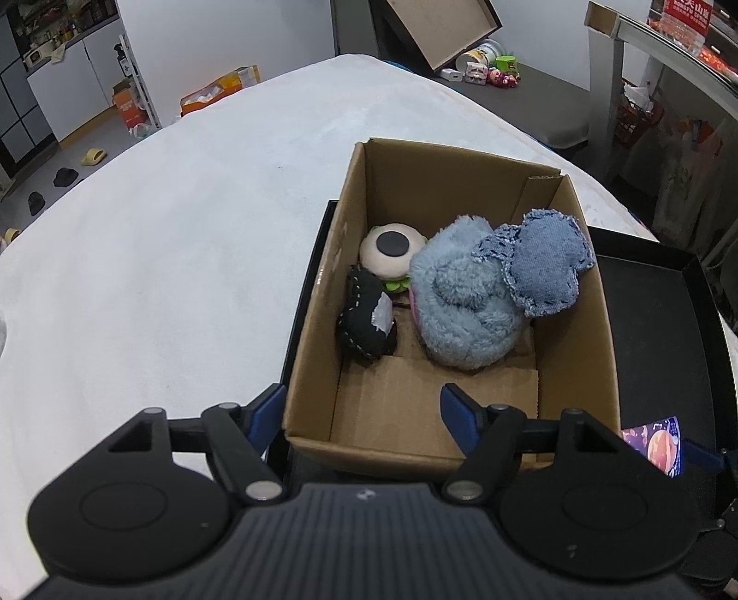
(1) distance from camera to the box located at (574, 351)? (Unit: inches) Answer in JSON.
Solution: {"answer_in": 6.7}
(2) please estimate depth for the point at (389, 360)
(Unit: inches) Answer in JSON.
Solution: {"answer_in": 9.1}
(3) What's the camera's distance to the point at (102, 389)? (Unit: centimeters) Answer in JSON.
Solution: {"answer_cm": 23.7}
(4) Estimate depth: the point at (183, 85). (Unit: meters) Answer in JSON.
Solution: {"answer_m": 1.061}
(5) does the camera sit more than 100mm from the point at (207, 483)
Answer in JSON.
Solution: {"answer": false}
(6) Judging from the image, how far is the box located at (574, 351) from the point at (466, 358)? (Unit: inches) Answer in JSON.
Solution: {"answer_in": 2.6}
